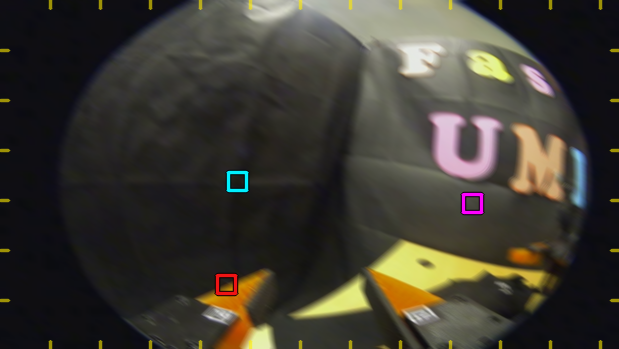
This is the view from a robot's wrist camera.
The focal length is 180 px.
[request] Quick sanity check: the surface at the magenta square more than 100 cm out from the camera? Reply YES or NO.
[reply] NO
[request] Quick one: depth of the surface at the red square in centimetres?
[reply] 47.0 cm
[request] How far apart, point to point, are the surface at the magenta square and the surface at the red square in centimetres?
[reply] 100.3 cm
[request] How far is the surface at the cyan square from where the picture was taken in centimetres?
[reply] 49.1 cm
